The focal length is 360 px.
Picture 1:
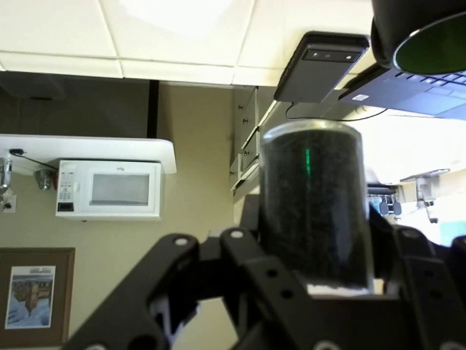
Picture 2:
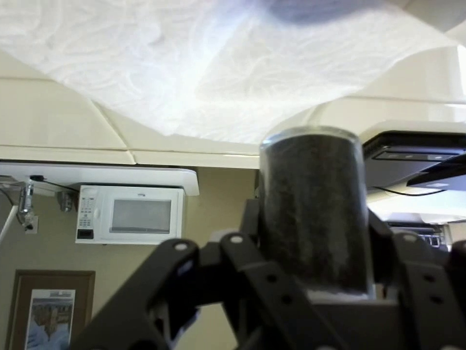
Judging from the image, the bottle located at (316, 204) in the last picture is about 6cm long.
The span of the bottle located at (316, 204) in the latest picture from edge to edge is 4cm.
